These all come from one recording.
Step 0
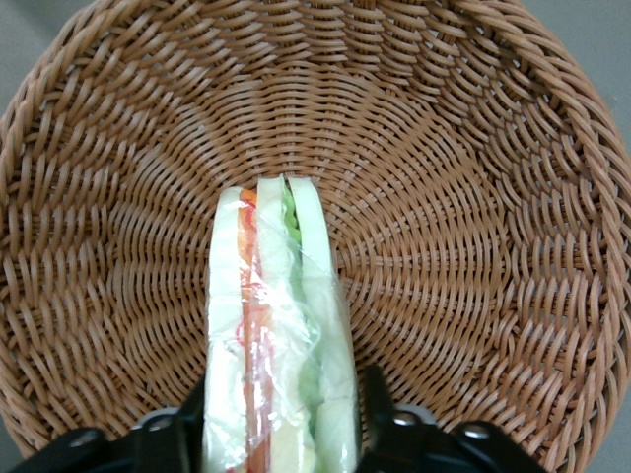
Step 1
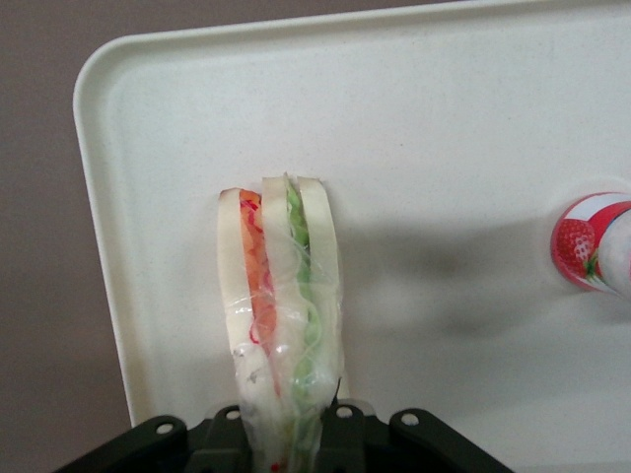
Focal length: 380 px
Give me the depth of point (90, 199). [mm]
189 millimetres.
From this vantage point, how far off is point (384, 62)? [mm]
184 millimetres.
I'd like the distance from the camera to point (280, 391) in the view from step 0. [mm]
122 millimetres.
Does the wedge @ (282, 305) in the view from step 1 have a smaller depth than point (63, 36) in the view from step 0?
Yes.
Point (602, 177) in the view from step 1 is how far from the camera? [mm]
191 millimetres.
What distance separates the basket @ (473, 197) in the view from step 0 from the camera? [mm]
201 millimetres.
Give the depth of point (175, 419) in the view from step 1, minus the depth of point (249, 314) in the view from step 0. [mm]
-23 millimetres.
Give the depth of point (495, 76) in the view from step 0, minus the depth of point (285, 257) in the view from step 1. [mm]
29 millimetres.
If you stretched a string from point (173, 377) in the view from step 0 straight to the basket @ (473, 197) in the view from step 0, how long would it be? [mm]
191 millimetres.
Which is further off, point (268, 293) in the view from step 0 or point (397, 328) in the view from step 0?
Point (397, 328) in the view from step 0.
